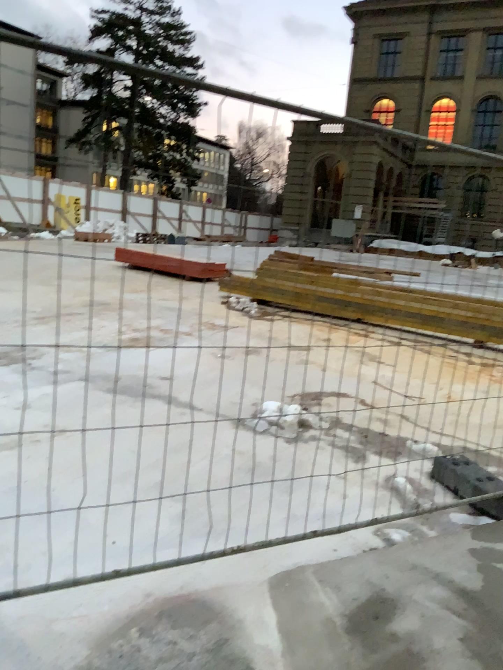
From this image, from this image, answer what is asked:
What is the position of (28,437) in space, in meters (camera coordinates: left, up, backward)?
(1.42, -0.70, -3.57)

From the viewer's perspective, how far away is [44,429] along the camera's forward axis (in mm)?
3686

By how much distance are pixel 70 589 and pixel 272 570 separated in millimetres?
859

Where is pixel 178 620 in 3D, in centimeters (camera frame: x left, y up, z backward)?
(28, -113, -214)

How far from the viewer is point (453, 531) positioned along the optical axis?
2.96 meters

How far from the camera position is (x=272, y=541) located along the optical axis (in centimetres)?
266

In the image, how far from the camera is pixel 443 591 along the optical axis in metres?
2.42

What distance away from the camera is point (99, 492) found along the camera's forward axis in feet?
9.50

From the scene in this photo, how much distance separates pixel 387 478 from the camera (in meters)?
3.54

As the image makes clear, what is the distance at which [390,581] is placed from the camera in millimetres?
2471

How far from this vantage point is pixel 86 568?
2.39 meters

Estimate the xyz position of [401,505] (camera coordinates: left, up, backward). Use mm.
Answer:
(-870, -1028, -3221)

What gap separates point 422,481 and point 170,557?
1.84 m

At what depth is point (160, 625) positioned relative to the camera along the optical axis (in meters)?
2.11
